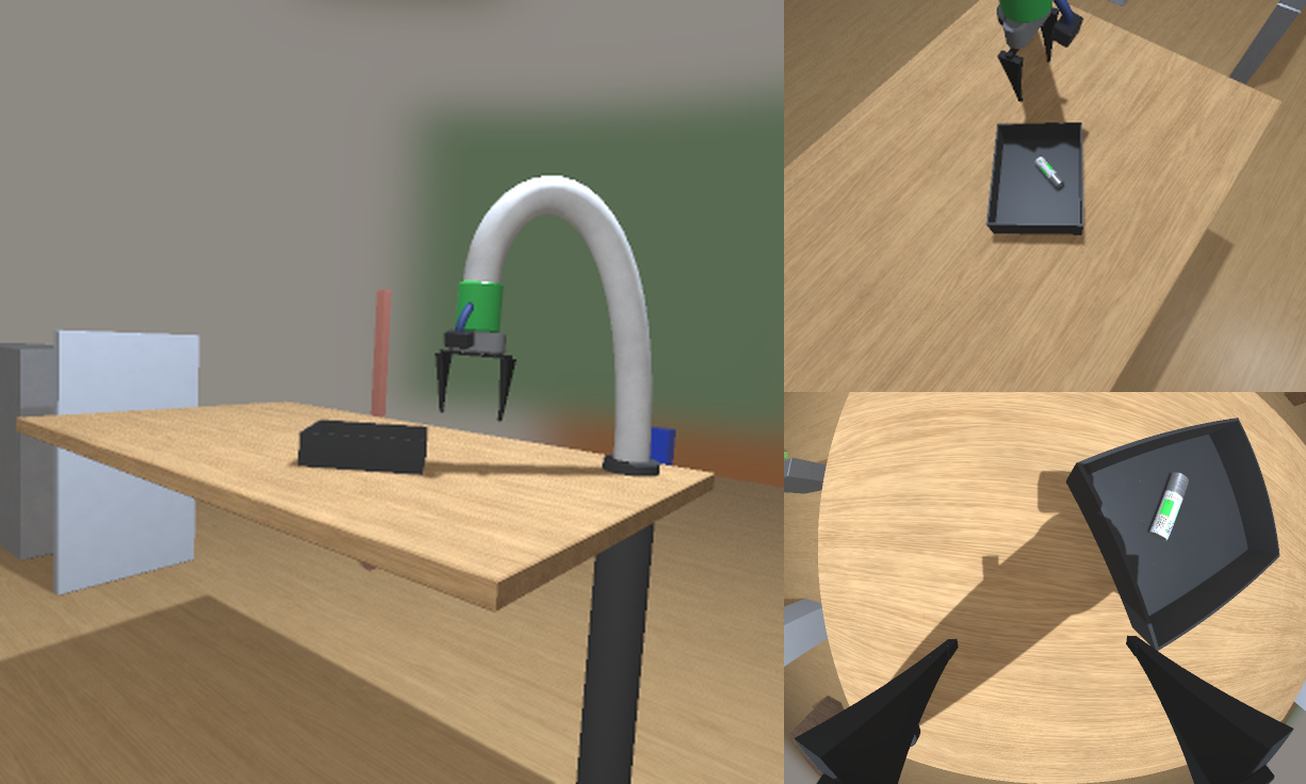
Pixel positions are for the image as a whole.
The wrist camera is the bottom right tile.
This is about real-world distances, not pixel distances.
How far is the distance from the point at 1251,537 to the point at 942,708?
430 mm

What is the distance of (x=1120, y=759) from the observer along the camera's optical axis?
0.880 ft

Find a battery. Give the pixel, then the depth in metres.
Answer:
(1170,506), 0.165 metres

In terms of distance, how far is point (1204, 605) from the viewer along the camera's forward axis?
16.8 centimetres

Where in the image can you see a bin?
(1202,533)

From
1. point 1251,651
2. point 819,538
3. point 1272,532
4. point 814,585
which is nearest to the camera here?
point 1272,532

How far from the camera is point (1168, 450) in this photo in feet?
0.551

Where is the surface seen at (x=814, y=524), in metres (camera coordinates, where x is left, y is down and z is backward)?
(1.425, -0.393, -0.810)

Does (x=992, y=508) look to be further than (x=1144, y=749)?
No

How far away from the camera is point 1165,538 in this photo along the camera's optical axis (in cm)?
17.2

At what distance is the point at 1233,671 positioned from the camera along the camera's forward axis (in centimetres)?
24.1

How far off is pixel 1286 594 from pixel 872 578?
590 millimetres

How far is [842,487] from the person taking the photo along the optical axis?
0.530 feet

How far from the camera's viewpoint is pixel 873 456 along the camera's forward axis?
15.8 centimetres

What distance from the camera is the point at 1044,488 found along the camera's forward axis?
178mm

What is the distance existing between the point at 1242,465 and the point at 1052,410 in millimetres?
205

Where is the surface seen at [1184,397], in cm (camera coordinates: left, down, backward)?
(-16.1, -21.7, -15.3)

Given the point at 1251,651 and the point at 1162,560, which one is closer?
the point at 1162,560

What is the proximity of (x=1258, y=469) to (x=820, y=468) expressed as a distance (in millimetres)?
1385
